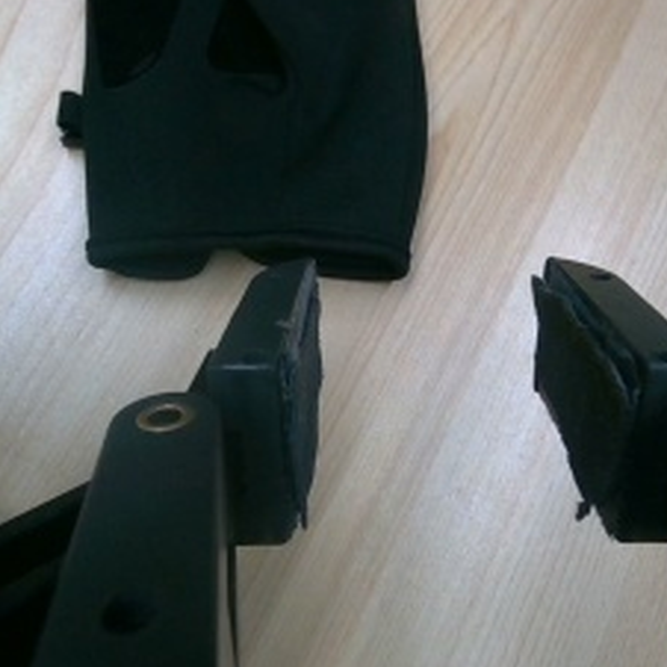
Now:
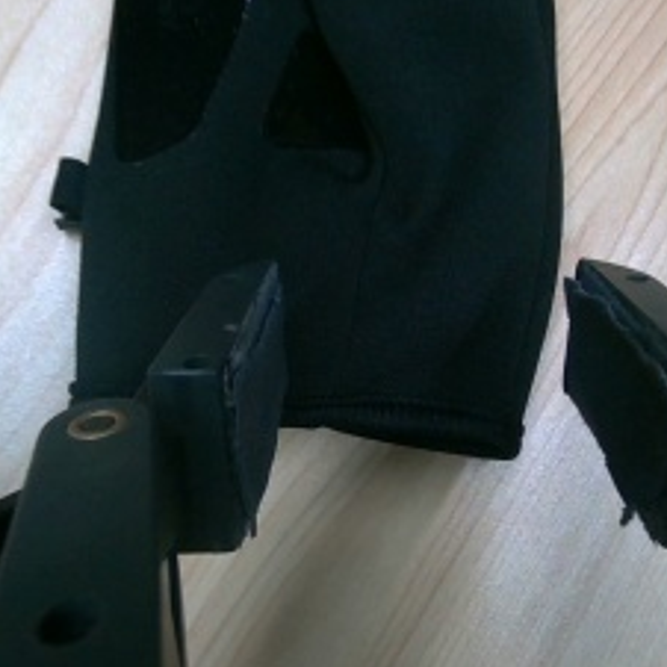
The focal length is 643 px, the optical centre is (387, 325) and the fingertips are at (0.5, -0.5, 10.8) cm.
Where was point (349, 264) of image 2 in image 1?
[277, 154]
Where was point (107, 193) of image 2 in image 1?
[99, 112]
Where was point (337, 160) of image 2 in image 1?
[261, 81]
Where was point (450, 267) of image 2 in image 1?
[349, 150]
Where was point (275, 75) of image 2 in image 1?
[212, 25]
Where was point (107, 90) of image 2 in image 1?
[89, 41]
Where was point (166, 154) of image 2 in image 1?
[139, 81]
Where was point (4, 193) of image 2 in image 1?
[18, 124]
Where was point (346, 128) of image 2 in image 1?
[267, 59]
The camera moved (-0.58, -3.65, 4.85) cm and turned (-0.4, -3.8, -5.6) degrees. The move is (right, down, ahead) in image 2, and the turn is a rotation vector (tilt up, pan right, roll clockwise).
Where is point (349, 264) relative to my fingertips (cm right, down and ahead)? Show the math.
In image 1: (277, 154)
Lens distortion: small
Corrected for the turn = (277, 154) rotated by (0.4, 3.8, 5.6) degrees = (337, 143)
Parallax in y = 143 - 264 = -121 px
Pixels from centre = 143 - 325 = -182 px
Depth = (focal length * move down - pixels from centre * move ahead) / parallax = (643 * (-3.65) - (-182) * 4.85) / (-121) = (-2346.95 - (-882.7)) / (-121) = -1464.25 / (-121) = 12.1 cm
Right of the camera = (x - centre x) * depth / focal length = (349 - 387) * 12.1 / 643 = -0.7 cm
Down from the camera = (y - centre y) * depth / focal length = (264 - 325) * 12.1 / 643 = -1.1 cm
From the fingertips = (right, down, depth) - fingertips = (-0.7, -1.1, 12.1) - (0.5, -0.5, 10.8) = (-1.2, -0.6, 1.3) cm
If I closed now, would that point be between the fingertips? maybe
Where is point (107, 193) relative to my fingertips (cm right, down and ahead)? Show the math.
In image 1: (99, 112)
Lens distortion: small
Corrected for the turn = (99, 112) rotated by (0.4, 3.8, 5.6) degrees = (170, 88)
Parallax in y = 88 - 193 = -105 px
Pixels from centre = 88 - 325 = -237 px
Depth = (focal length * move down - pixels from centre * move ahead) / parallax = (643 * (-3.65) - (-237) * 4.85) / (-105) = (-2346.95 - (-1149.45)) / (-105) = -1197.5 / (-105) = 11.4 cm
Right of the camera = (x - centre x) * depth / focal length = (107 - 387) * 11.4 / 643 = -5.0 cm
Down from the camera = (y - centre y) * depth / focal length = (193 - 325) * 11.4 / 643 = -2.3 cm
From the fingertips = (right, down, depth) - fingertips = (-5.0, -2.3, 11.4) - (0.5, -0.5, 10.8) = (-5.5, -1.8, 0.6) cm
If I closed now, would that point be between the fingertips? no
